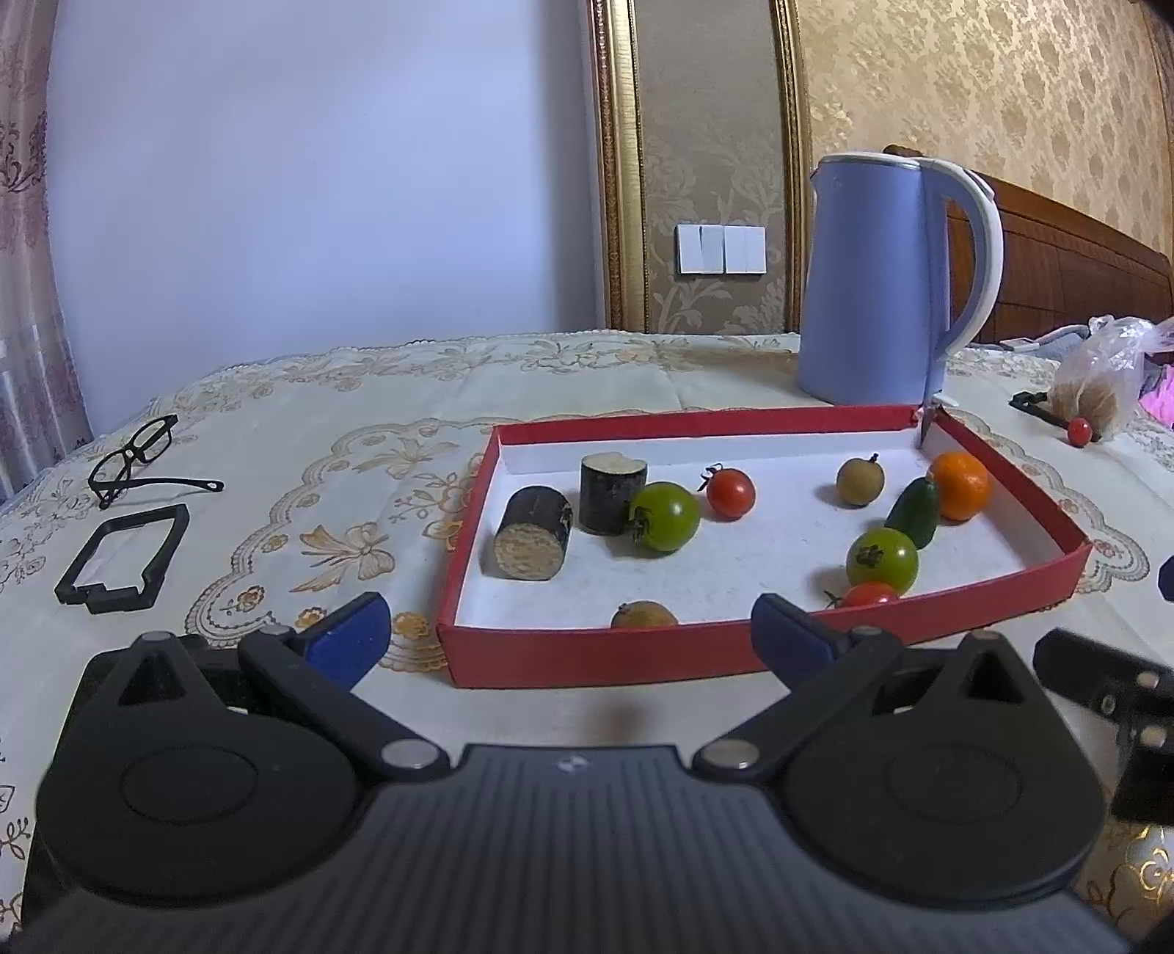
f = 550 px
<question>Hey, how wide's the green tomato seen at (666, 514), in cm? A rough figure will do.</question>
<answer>approx. 3 cm</answer>
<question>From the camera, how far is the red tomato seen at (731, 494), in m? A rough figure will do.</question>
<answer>approx. 0.29 m</answer>
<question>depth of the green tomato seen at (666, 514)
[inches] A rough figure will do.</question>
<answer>approx. 10 in</answer>
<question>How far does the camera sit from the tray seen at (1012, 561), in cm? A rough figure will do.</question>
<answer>approx. 23 cm</answer>
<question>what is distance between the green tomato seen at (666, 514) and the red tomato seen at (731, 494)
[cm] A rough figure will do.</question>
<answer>approx. 5 cm</answer>
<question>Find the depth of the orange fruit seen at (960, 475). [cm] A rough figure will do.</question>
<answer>approx. 26 cm</answer>
